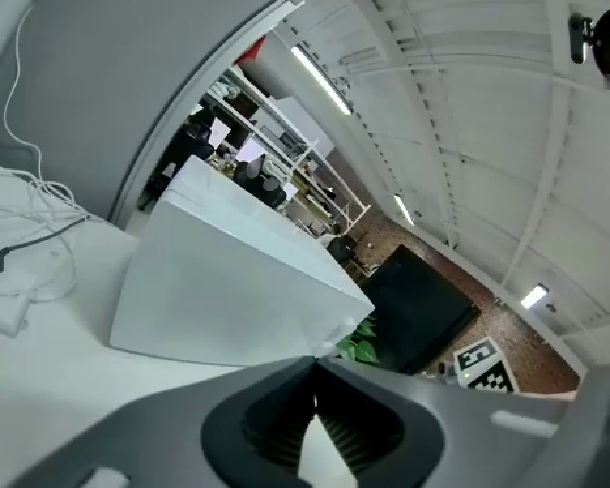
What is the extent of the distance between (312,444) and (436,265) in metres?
5.21

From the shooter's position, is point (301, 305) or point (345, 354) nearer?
point (301, 305)

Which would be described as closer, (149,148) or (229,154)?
(149,148)

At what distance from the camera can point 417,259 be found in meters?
0.66

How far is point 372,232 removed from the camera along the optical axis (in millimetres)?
5181

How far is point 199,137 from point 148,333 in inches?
76.03

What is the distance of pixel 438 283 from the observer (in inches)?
22.52

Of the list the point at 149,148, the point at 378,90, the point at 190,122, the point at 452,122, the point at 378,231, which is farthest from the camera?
the point at 378,231

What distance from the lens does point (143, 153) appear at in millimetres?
404

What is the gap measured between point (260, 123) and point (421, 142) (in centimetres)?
325.4

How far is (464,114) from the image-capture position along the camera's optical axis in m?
1.57

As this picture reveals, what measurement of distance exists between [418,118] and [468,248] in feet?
10.91

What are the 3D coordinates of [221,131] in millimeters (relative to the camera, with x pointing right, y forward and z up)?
(-1022, 2196, 1400)

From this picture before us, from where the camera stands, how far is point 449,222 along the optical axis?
350.1cm

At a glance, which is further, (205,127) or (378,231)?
(378,231)

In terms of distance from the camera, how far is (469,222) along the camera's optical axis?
301.3 centimetres

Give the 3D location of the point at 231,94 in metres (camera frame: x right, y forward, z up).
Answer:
(-1.356, 3.147, 2.794)

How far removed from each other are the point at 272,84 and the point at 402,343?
465.3 centimetres

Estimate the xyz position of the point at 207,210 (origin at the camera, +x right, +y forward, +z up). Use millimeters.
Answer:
(-104, 199, 37)

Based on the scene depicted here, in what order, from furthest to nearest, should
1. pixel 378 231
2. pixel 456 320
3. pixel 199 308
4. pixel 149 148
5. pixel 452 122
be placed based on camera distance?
pixel 378 231, pixel 452 122, pixel 456 320, pixel 149 148, pixel 199 308

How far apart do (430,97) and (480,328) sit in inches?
169.70

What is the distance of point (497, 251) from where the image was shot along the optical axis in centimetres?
278.9

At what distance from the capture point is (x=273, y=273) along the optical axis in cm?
25.0
